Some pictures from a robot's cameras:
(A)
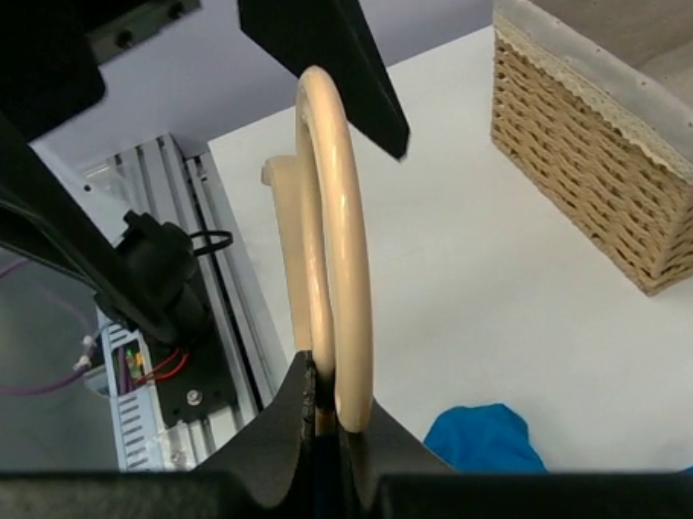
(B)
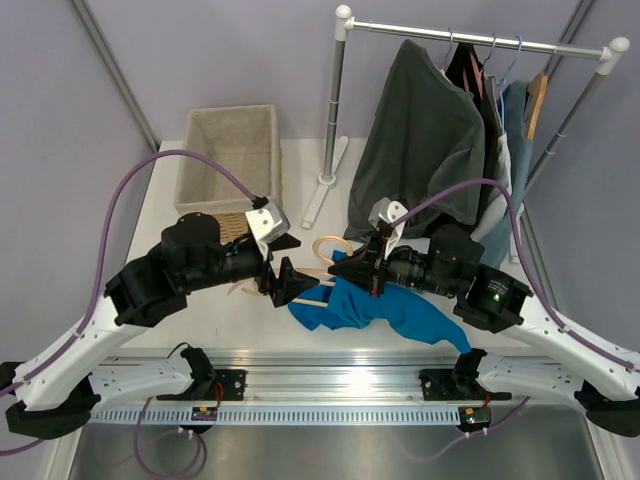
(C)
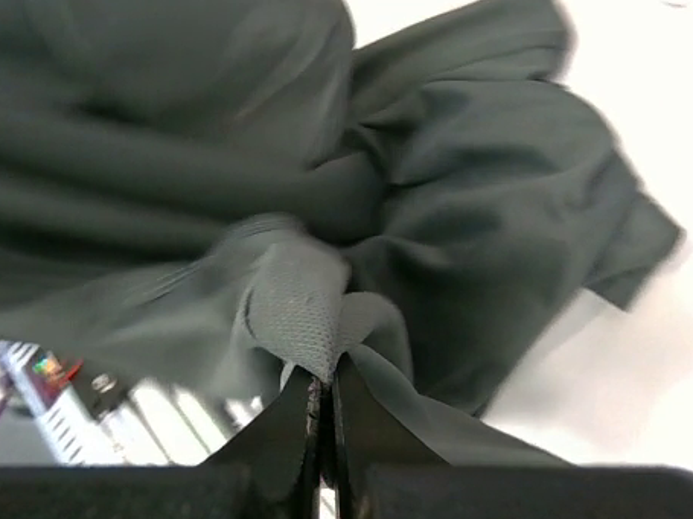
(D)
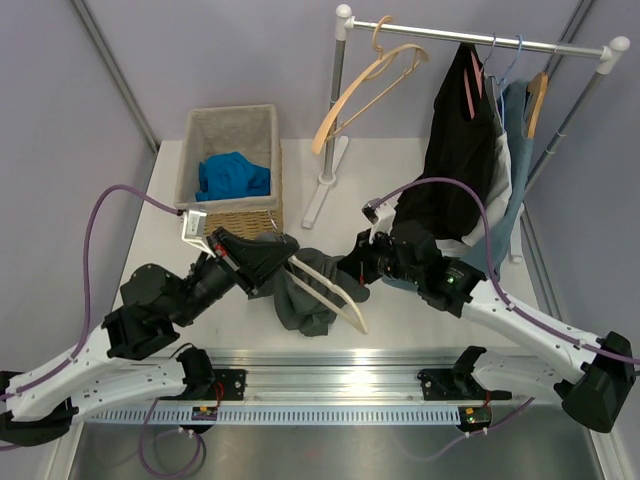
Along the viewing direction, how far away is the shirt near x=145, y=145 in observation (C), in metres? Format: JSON {"value_m": 0.234}
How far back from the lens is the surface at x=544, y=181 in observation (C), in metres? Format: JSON {"value_m": 0.323}
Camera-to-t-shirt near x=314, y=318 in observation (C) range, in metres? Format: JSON {"value_m": 0.129}
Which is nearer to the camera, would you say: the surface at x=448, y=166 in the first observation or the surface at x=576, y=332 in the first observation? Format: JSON {"value": "surface at x=576, y=332 in the first observation"}
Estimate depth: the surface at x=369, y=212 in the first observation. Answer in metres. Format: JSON {"value_m": 0.634}
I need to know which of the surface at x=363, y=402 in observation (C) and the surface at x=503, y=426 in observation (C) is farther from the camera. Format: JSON {"value": "surface at x=503, y=426 in observation (C)"}
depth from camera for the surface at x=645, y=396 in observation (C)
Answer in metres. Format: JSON {"value_m": 0.299}
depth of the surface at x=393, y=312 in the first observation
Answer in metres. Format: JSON {"value_m": 0.555}
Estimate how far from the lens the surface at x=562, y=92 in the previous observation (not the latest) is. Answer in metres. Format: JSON {"value_m": 0.348}
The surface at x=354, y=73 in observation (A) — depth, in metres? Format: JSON {"value_m": 0.170}
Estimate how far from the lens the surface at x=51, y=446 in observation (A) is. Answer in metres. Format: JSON {"value_m": 0.537}
